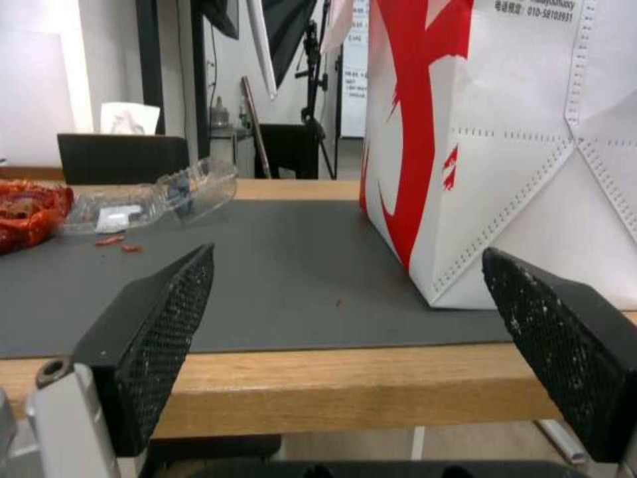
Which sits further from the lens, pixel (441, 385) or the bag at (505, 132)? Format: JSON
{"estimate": "bag at (505, 132)"}
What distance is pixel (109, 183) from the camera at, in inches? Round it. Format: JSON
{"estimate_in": 27}
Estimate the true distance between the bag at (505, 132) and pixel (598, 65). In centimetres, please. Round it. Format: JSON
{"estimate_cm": 7}
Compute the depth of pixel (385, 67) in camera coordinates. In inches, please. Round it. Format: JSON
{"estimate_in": 12}
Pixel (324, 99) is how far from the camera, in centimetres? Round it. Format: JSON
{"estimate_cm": 264}
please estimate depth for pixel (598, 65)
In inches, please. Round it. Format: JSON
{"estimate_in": 8}
